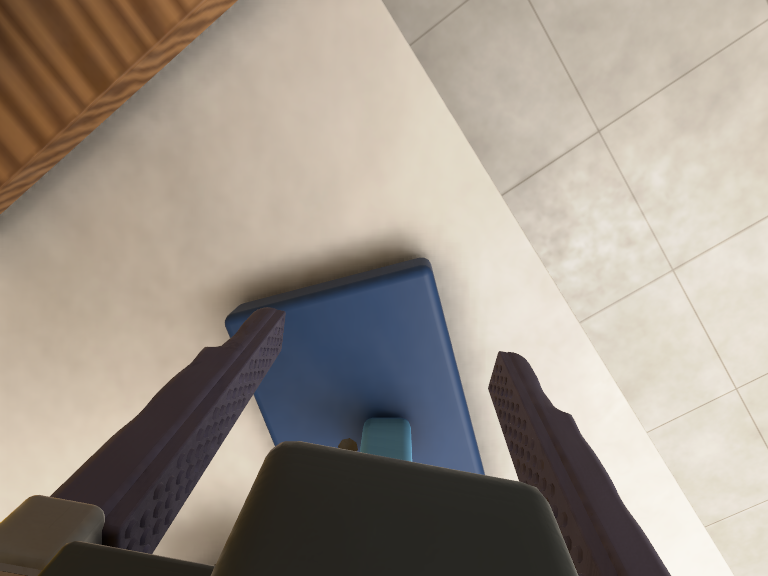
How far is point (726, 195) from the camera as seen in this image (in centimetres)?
128.7

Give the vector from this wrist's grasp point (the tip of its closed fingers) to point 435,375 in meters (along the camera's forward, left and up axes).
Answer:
(0.279, -0.051, -0.066)

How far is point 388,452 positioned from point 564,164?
1150mm

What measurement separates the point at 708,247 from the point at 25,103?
1.619 meters

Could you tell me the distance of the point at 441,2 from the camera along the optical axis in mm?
1176

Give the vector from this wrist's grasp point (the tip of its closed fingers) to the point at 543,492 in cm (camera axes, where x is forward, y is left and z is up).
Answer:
(-6.2, -3.7, -2.6)

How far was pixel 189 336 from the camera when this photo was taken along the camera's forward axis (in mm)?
503

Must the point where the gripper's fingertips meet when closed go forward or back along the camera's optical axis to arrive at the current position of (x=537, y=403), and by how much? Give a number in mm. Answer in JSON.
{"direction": "back", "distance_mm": 38}

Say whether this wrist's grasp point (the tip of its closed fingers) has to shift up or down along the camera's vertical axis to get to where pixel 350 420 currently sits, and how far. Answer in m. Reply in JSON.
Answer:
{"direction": "down", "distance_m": 0.118}

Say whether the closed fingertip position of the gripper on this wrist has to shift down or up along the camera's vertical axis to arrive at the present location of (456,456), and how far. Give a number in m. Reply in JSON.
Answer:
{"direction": "down", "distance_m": 0.160}

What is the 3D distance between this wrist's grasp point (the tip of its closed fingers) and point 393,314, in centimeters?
26.1

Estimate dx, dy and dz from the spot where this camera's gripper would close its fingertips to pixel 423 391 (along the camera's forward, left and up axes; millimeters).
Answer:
(285, -39, -84)

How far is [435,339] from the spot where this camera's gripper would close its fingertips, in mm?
273

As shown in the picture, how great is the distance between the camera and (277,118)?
0.426 metres

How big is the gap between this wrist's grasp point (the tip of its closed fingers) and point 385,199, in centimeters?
30.0

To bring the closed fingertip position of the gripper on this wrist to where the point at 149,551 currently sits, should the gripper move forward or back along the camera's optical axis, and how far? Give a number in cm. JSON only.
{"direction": "back", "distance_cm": 8.7}

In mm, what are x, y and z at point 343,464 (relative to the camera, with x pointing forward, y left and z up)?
(46, 4, -18)

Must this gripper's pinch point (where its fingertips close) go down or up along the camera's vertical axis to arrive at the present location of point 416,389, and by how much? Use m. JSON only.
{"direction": "down", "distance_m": 0.081}

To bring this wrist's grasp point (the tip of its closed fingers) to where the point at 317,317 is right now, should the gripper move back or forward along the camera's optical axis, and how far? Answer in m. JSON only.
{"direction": "forward", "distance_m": 0.266}

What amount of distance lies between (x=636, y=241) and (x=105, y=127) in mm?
1391
